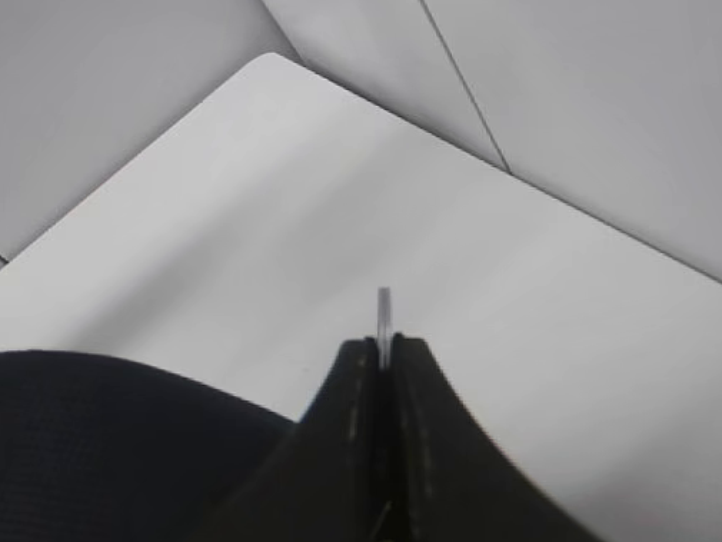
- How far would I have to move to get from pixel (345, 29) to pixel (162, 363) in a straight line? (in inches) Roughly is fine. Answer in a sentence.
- As the crow flies, pixel (345, 29) to pixel (162, 363) is 10 in.
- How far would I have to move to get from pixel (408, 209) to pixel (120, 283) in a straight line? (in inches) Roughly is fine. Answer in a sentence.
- As the crow flies, pixel (408, 209) to pixel (120, 283) is 10 in.
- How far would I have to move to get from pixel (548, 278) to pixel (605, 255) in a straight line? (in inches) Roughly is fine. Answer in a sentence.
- As the crow flies, pixel (548, 278) to pixel (605, 255) is 1 in.
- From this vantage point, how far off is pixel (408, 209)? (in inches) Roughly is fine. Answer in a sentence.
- From the viewpoint of this photo, pixel (408, 209) is 17 in away.
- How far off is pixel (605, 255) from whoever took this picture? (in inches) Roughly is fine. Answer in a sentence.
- From the lens, pixel (605, 255) is about 13 in away.
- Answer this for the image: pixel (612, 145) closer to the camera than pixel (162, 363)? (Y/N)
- Y
